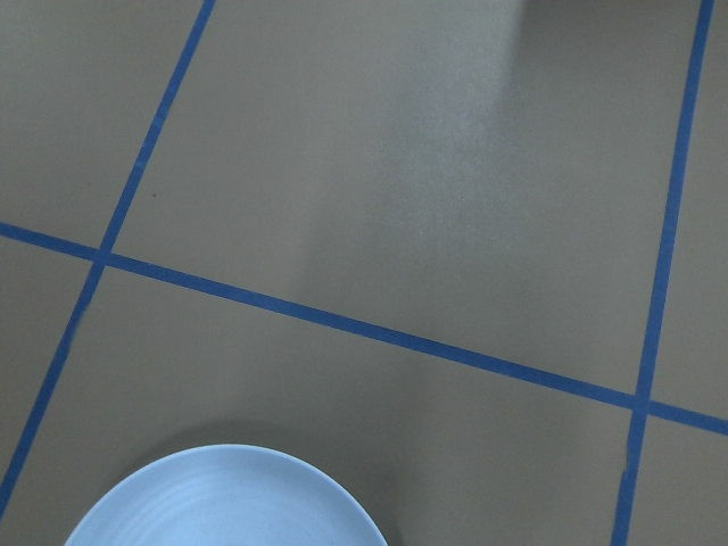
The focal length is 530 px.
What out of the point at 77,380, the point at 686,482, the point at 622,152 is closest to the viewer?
the point at 686,482

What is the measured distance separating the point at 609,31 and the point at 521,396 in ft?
0.99

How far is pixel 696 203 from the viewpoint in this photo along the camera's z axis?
39.1 centimetres

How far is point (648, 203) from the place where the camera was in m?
0.39

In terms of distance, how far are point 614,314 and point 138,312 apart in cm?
34.2

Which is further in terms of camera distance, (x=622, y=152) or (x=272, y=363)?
(x=622, y=152)

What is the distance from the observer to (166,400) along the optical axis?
1.206 ft

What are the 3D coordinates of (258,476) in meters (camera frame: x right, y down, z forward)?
(-0.070, 0.135, 0.346)

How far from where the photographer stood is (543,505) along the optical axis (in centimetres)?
34.6

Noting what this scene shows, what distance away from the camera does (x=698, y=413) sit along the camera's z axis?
0.36 m

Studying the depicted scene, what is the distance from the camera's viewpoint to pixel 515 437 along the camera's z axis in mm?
356

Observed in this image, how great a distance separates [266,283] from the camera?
38.4 centimetres

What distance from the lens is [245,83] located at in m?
0.42

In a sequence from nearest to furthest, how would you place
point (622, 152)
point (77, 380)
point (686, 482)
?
point (686, 482) → point (77, 380) → point (622, 152)

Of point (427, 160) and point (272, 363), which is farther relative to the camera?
point (427, 160)

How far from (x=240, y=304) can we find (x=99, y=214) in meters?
0.13

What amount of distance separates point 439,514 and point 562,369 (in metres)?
0.13

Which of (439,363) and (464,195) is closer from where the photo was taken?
(439,363)

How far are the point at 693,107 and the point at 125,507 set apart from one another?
0.50 meters

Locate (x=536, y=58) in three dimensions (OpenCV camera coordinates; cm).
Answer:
(13.7, -17.0, 42.1)

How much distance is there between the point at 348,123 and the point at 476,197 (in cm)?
11.5

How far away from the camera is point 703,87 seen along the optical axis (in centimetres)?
41.2

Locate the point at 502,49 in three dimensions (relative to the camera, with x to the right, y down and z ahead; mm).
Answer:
(110, -179, 423)
